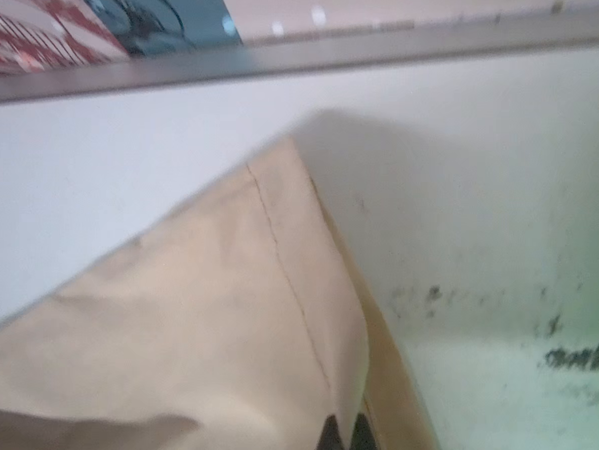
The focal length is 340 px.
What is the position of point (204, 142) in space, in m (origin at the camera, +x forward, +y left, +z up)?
(0.208, 0.053, 0.045)

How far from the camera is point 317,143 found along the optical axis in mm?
186

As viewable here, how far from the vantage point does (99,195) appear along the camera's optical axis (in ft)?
0.72

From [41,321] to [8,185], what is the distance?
9.6 centimetres

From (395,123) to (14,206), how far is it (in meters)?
0.24

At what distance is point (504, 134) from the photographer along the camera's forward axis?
15.7cm

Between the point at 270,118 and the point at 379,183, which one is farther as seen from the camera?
the point at 270,118

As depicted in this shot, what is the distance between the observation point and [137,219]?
207 millimetres

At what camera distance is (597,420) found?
0.390ft

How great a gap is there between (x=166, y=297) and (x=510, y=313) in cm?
16.3

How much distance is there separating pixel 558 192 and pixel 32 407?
0.27 meters

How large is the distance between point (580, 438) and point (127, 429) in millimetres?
192

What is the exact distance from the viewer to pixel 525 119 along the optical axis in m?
0.16

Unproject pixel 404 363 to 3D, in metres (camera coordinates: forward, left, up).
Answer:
(0.147, -0.049, -0.059)

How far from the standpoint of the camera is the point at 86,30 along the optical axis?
25.6 cm

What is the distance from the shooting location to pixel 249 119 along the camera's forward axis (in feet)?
0.67

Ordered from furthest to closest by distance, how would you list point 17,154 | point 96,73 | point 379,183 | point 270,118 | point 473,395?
point 96,73, point 17,154, point 270,118, point 379,183, point 473,395

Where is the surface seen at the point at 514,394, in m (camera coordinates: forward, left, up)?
(0.130, -0.092, -0.068)

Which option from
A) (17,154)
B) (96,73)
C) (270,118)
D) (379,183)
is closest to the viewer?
(379,183)

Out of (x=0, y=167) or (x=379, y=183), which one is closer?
(x=379, y=183)

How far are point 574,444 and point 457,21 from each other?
0.21 metres

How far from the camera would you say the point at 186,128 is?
0.21 metres

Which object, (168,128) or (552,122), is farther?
(168,128)
